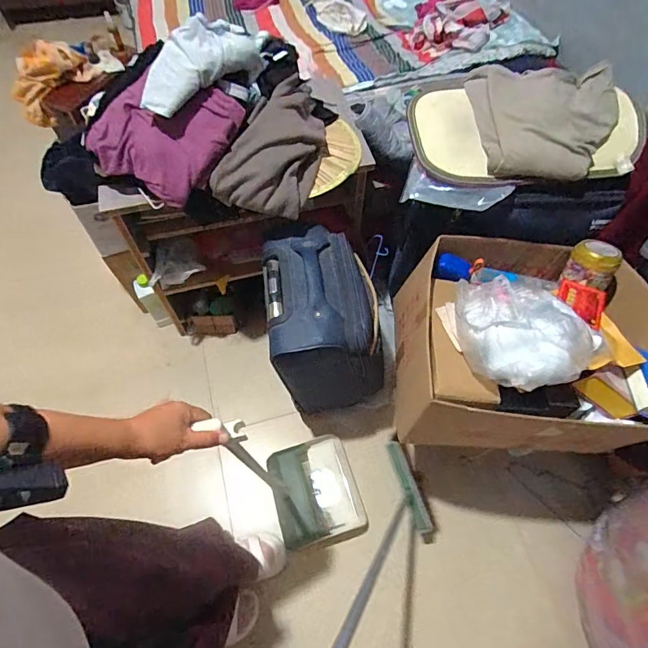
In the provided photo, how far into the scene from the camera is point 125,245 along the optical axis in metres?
1.274

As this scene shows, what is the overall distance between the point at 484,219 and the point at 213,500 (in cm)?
128.7

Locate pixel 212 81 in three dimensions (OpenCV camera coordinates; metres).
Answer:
(-0.232, -0.506, 0.881)

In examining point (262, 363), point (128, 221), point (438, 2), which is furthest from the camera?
point (438, 2)

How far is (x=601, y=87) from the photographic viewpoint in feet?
3.105

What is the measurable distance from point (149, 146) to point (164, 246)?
1.409 feet

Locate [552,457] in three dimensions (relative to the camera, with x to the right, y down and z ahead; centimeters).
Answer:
(72.9, 42.5, 137.2)

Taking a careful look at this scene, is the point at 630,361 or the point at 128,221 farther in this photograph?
the point at 128,221

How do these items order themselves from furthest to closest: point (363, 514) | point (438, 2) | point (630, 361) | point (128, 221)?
point (438, 2) > point (363, 514) > point (128, 221) > point (630, 361)

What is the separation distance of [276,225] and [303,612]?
3.582ft

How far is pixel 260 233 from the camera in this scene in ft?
4.224

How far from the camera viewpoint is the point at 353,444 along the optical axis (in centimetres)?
136.2

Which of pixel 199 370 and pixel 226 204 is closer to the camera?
pixel 226 204

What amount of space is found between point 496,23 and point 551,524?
192.4cm

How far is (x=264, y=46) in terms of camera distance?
3.244 feet

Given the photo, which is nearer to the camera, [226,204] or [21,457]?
[21,457]

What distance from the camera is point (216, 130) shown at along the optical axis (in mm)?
898

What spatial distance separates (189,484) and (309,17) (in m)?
1.981

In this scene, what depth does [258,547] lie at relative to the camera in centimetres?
114.0

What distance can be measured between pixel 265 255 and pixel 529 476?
1093 mm

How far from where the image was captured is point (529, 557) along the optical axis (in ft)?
4.211

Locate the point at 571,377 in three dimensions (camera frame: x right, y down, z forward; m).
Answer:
(0.439, 0.094, 0.762)

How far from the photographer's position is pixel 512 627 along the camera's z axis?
1.200m
